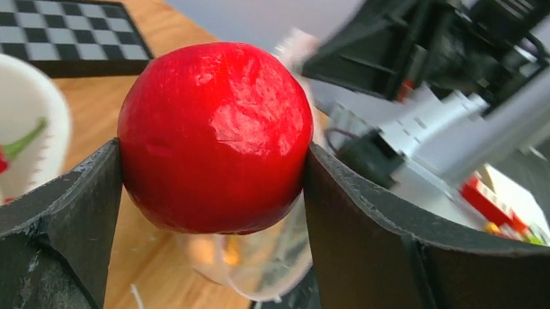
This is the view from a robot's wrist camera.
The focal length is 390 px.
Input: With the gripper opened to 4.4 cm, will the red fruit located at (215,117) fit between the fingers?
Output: No
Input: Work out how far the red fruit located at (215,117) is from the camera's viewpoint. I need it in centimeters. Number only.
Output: 11.8
